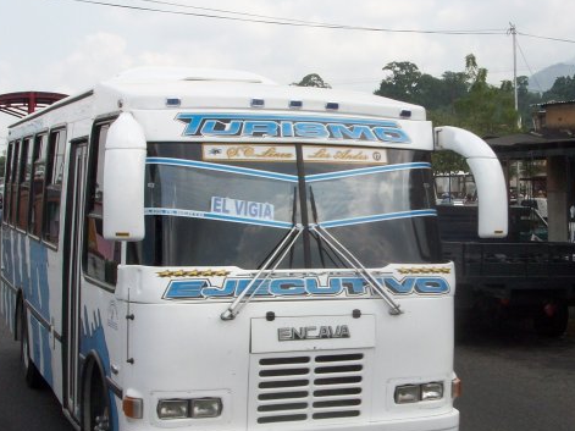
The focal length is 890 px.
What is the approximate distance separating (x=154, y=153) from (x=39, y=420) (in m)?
3.64

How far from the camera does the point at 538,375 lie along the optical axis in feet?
31.8

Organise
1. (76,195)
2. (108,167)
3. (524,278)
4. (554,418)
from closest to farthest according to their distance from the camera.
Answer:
(108,167), (76,195), (554,418), (524,278)

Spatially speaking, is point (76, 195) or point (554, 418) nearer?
point (76, 195)

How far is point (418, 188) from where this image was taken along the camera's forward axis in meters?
5.44

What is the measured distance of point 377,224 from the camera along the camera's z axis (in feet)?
17.2

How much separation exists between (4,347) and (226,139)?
7.13m

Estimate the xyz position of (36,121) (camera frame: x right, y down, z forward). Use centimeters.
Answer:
(-237, -88, 835)

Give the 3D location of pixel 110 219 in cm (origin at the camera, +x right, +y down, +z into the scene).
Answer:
(-89, 2, 448)

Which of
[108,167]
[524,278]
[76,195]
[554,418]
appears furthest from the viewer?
[524,278]

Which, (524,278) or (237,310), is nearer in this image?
(237,310)

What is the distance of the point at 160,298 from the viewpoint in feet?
15.2

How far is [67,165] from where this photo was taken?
661 cm

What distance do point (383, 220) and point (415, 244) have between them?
249 mm

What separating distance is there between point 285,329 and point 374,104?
1.56 m

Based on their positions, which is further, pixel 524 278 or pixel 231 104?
pixel 524 278

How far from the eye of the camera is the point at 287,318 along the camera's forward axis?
4.79m

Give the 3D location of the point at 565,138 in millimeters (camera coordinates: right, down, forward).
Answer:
(4445, -1227, 14301)

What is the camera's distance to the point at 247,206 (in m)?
5.01

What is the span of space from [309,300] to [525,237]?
10815mm

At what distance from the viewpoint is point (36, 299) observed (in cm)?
795

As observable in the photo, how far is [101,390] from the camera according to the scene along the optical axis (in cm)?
556

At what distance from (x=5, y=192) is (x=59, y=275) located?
3.83m
